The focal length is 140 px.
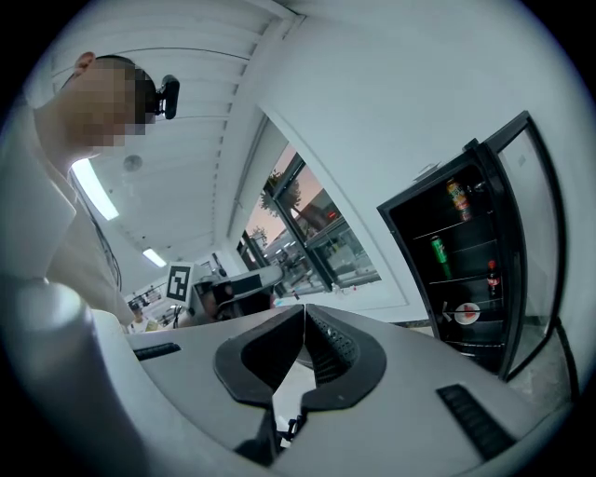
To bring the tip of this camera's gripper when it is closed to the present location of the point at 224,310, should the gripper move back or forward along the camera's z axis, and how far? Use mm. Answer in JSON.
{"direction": "forward", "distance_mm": 62}

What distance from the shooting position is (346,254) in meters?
1.565

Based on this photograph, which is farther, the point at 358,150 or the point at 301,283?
the point at 301,283

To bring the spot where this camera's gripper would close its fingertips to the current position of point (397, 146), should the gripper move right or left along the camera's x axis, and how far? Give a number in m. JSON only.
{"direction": "right", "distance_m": 0.493}

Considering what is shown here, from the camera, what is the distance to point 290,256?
226.7cm

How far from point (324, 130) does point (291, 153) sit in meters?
0.674

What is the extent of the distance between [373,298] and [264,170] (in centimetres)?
192.5

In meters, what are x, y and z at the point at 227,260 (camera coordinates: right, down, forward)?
(-2.364, 0.686, 3.934)

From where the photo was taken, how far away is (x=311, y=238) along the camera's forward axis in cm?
174.6

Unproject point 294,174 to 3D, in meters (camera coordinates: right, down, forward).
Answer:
(-0.126, -0.732, 1.550)

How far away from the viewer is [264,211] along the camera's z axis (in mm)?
2170

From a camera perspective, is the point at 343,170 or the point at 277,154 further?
the point at 277,154

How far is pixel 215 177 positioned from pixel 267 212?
1.238 meters

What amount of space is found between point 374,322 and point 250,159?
2.274m

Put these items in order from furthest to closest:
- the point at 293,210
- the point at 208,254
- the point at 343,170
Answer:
1. the point at 208,254
2. the point at 293,210
3. the point at 343,170

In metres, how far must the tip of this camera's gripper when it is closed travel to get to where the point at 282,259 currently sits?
2.421

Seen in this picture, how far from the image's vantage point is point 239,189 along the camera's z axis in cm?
235.6

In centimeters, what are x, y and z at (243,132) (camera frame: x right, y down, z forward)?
(-75.9, -128.5, 140.8)

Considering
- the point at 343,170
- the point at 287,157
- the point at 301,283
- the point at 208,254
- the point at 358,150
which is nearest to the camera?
the point at 358,150

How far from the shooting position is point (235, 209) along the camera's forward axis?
9.318 ft

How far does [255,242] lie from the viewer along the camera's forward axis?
9.786ft

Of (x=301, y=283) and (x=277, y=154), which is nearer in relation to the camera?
(x=277, y=154)

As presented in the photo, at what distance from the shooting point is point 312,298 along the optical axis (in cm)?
202.9

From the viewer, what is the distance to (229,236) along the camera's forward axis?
12.587 ft

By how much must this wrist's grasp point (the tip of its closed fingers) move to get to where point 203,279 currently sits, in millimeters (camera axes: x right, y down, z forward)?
(-140, 7, 67)

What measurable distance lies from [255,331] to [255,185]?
223.4 centimetres

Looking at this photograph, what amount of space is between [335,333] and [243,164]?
239.0cm
